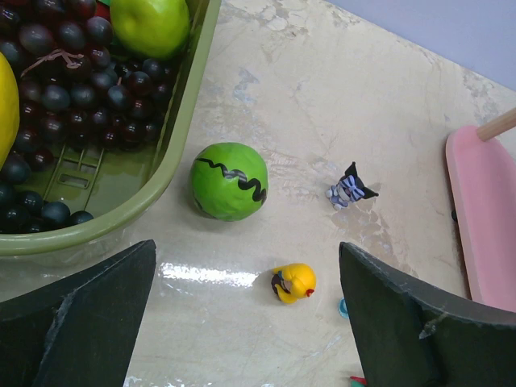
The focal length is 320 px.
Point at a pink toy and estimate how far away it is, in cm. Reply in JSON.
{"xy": [480, 165], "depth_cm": 54.8}
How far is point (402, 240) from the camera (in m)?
0.45
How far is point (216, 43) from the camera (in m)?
0.44
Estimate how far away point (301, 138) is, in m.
0.44
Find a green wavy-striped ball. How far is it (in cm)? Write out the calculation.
Location: (228, 172)
Edge pixels: (190, 181), (267, 181)
Size in the image = 267 - 190 = 77 px
Real size ≈ 7.4 cm
Distance from the camera = focal length · real size / size in the image = 320 · 7.4 / 77 = 30.8 cm
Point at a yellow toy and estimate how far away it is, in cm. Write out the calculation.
Location: (293, 282)
Edge pixels: (288, 265), (299, 298)
Size in the image = √((299 - 288)² + (298 - 265)²) = 35 px
Real size ≈ 3.4 cm
Distance from the camera = focal length · real size / size in the image = 320 · 3.4 / 35 = 31.1 cm
